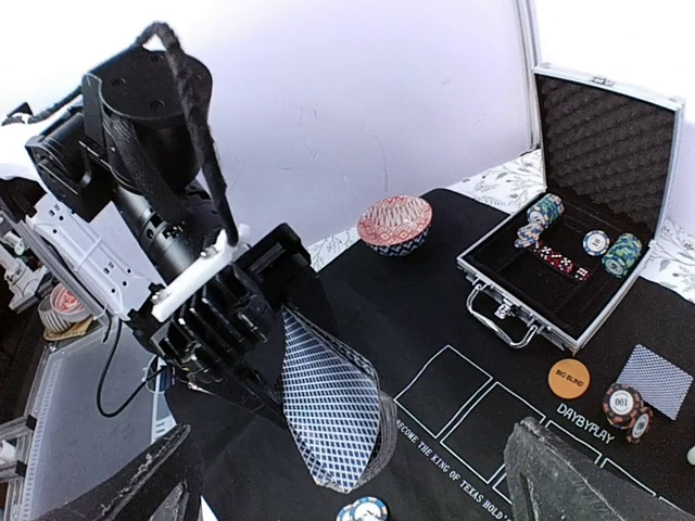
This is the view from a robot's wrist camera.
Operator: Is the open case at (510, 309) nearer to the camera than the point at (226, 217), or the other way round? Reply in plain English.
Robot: The point at (226, 217) and the open case at (510, 309) differ in depth, and the closer of them is the point at (226, 217).
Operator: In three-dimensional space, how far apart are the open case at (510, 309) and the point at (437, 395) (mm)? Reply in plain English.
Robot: The straight-line distance between the open case at (510, 309) and the point at (437, 395) is 135 mm.
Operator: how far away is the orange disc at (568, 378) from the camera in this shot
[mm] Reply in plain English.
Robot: Relative to the camera, the orange disc at (568, 378) sits at a depth of 344 mm.
